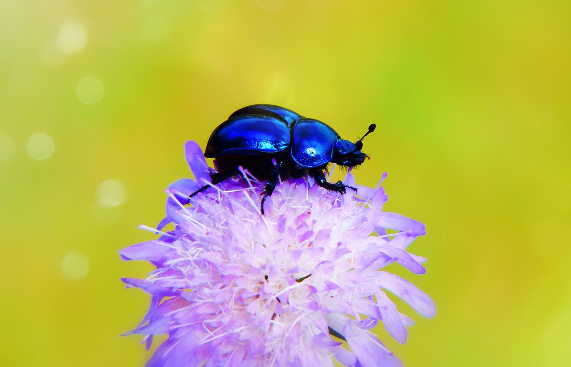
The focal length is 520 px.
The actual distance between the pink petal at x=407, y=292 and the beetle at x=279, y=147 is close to 0.7 inches.
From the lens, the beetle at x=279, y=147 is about 2.0 inches away.
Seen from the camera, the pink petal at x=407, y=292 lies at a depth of 2.0 inches.
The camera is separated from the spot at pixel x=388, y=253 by 2.0 inches.
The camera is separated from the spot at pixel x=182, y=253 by 2.0 inches.
